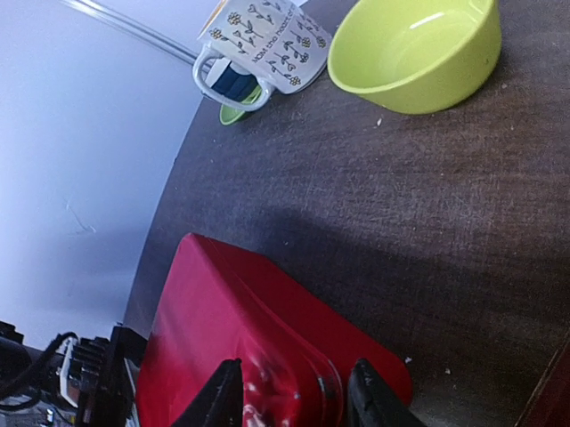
Input: In this image, how far are the gripper's fingertips from the mug at [278, 44]?
Output: About 261 millimeters.
